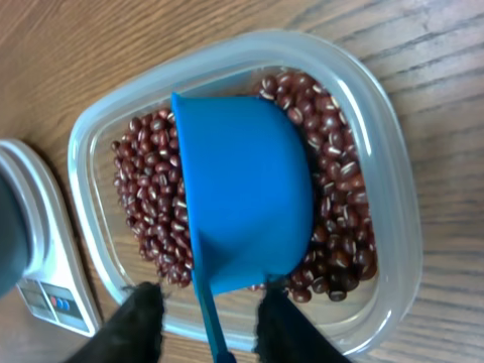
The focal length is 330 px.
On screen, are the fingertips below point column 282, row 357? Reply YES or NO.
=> NO
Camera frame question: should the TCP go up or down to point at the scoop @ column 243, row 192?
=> up
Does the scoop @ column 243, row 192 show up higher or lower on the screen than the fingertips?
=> higher
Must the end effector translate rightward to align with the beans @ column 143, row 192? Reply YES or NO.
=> NO
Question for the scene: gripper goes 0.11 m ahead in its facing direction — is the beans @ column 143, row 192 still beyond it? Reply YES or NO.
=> NO
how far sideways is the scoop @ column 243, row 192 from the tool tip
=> 0.009 m to the right
